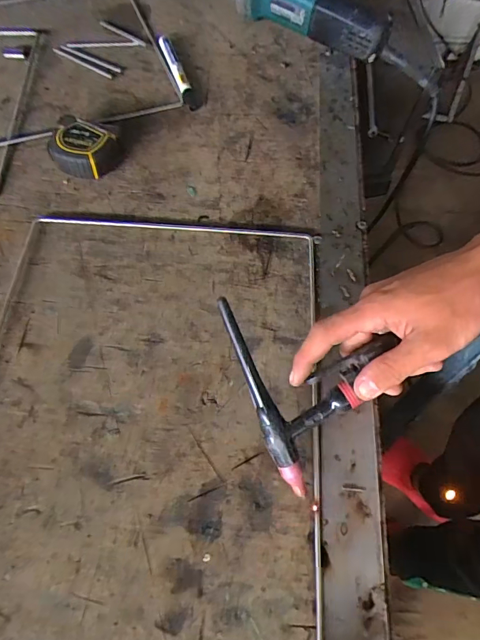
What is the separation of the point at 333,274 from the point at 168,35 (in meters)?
0.435

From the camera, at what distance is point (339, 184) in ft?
1.645

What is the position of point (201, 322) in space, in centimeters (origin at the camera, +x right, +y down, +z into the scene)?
(-3.7, 0.3, 41.4)

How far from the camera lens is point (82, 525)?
33.3cm

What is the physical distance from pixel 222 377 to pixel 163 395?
5.5cm

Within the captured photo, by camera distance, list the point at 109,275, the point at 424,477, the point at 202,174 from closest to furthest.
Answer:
the point at 109,275, the point at 202,174, the point at 424,477

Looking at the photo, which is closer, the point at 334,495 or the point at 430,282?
the point at 430,282

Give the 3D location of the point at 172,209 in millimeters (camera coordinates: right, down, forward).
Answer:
(-75, -123, 474)

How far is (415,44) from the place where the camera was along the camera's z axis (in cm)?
97.4

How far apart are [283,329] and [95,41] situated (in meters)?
0.498

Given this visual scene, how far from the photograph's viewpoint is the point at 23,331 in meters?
0.402

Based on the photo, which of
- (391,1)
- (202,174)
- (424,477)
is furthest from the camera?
(424,477)

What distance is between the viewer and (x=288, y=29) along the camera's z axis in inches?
23.98

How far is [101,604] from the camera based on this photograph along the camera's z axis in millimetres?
312

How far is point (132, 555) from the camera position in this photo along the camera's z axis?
326 millimetres

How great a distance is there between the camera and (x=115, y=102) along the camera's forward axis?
0.552 metres

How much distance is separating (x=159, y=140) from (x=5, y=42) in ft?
0.940

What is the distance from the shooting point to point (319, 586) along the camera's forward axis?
1.054ft

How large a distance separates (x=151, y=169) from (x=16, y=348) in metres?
0.249

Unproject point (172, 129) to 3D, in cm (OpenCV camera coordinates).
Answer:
(-8.3, -23.6, 52.8)

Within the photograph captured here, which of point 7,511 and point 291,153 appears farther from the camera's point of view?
point 291,153

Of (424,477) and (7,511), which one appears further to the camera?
(424,477)

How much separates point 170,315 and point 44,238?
0.540ft
